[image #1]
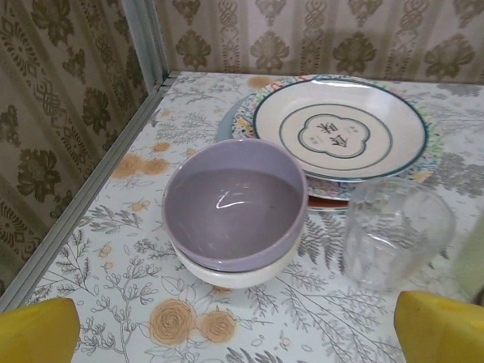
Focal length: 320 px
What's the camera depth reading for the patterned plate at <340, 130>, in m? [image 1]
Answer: ~0.393 m
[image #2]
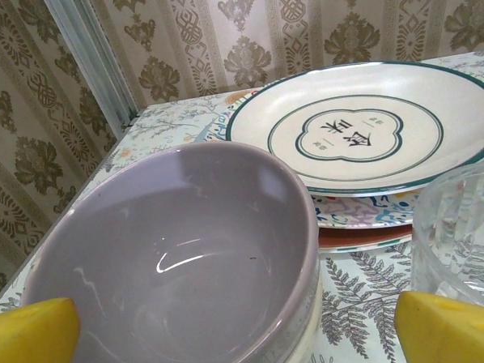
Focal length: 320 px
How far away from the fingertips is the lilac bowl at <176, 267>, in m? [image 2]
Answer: ~0.074 m
